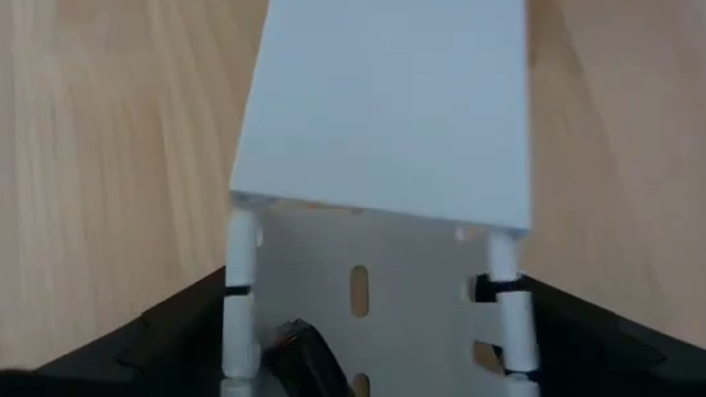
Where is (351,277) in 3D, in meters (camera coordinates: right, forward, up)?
(-0.001, 0.110, -0.021)

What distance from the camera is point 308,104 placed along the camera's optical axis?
3.10 inches

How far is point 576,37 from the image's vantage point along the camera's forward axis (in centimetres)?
13.6

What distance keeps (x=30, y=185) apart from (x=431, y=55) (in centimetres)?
11.4

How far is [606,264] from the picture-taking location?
0.12 metres

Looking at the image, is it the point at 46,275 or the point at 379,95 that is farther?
the point at 46,275

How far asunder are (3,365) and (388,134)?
11.4 cm

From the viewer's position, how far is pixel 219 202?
0.383 ft

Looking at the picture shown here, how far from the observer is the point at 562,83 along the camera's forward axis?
0.431ft

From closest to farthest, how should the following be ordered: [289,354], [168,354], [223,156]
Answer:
1. [168,354]
2. [289,354]
3. [223,156]

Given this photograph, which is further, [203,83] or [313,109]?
[203,83]

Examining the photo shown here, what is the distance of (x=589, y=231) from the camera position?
4.72 inches

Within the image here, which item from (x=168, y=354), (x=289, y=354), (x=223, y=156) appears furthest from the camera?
(x=223, y=156)

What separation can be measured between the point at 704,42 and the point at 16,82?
21.3cm

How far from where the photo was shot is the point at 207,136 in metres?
0.12

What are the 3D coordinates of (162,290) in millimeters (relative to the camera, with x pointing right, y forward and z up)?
(-51, 110, -25)

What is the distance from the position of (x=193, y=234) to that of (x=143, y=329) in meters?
0.05

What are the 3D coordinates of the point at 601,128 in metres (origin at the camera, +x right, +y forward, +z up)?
(0.073, 0.128, 0.021)

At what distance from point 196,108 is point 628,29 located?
137 mm

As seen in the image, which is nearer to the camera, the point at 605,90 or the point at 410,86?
the point at 410,86

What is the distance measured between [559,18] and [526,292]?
3.73 inches

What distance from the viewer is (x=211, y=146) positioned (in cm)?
12.1

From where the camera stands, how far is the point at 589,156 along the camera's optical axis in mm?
126
